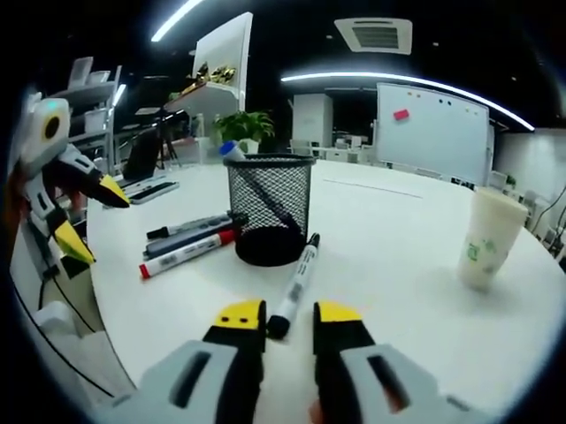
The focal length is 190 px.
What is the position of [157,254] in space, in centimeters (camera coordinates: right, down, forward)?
(-14.7, 4.7, 16.3)

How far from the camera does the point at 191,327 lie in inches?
3.81

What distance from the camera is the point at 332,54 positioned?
2.464 metres

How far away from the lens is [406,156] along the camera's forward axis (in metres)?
1.055

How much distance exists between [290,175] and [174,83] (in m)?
1.265

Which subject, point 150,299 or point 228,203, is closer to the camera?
point 150,299

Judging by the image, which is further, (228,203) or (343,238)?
(228,203)

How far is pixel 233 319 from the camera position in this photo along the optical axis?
0.075m

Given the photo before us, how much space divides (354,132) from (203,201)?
5.935 m

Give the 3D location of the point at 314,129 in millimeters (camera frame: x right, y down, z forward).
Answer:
(727, -2601, 5420)

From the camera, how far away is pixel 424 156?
981mm

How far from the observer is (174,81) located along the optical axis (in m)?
0.772

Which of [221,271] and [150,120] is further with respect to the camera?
[150,120]

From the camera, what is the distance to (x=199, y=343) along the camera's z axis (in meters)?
0.053

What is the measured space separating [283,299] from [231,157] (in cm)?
12.0

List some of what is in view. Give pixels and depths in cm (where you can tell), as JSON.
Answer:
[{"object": "paper cup", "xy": [485, 240]}, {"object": "red-capped marker", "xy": [181, 254], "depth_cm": 16.1}, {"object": "black mesh pen holder", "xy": [268, 210]}, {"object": "dark laser pointer", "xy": [190, 238], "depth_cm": 19.4}, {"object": "potted plant", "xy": [248, 128], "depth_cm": 88.9}, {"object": "whiteboard", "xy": [433, 132], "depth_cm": 88.8}]

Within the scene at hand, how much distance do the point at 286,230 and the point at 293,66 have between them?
4.337 m

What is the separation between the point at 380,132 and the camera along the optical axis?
43.31 inches
